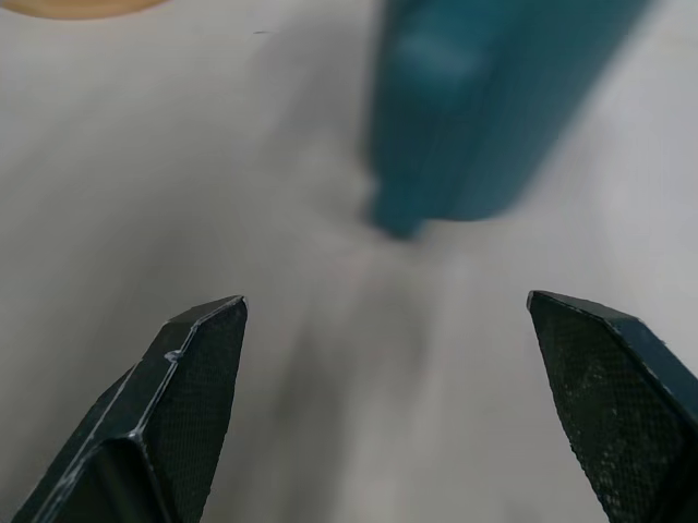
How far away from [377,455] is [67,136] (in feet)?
0.548

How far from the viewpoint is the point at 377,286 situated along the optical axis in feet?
0.472

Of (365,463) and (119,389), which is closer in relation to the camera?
(119,389)

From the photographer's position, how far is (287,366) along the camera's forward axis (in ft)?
0.414

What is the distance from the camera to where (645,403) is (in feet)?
0.208

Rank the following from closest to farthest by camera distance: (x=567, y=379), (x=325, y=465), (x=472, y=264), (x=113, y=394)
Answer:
(x=113, y=394) → (x=567, y=379) → (x=325, y=465) → (x=472, y=264)

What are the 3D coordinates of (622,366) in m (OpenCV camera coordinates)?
(0.045, 0.017, 0.068)

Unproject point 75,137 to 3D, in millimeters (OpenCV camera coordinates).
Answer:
(-107, -50, 170)

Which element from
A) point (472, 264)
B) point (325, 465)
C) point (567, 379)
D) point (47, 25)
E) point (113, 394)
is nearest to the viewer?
point (113, 394)

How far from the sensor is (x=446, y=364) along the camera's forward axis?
0.426ft

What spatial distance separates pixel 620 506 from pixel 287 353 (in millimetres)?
87

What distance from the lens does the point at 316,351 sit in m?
0.130

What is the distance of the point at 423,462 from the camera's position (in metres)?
0.114

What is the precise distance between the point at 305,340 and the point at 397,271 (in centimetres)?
3.9

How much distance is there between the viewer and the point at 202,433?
0.073 metres

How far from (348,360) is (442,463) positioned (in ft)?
0.125

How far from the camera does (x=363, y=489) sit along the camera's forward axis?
0.361 feet

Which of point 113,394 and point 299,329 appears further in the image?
point 299,329

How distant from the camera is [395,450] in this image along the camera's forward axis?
11.6 centimetres

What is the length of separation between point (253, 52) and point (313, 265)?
12.1 centimetres

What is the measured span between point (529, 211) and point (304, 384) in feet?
0.339

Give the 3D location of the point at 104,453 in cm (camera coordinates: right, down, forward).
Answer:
(-3.1, 2.5, 5.5)

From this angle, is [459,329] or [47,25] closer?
[459,329]
